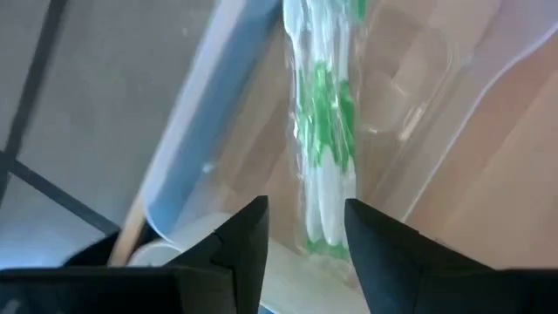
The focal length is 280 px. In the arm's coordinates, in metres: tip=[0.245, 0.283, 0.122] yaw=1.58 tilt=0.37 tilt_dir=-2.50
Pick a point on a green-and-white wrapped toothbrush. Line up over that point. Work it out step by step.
Green-and-white wrapped toothbrush: pixel (324, 148)
Going straight down, the gripper lands at: (322, 185)
Offset right in the picture ≈ 0.001 m
Offset up in the picture ≈ 0.022 m
Picture right, in the arm's axes = (cos(yaw), sin(yaw)) = (cos(1.58), sin(1.58)) = (-0.009, 1.000)
Picture up, in the arm's axes = (-sin(yaw), cos(yaw)) = (-1.000, -0.009)
Move = offset right × picture right + offset up × picture up = 0.001 × (-0.009, 1.000) + 0.022 × (-1.000, -0.009) = (-0.022, 0.001) m
New position = tip + move = (0.245, 0.283) + (-0.022, 0.001) = (0.223, 0.284) m
Distance to move = √((-0.022)² + 0.001²) = 0.022 m
Lined up to begin with (within 0.02 m)? 0.022 ≥ 0.02, so no
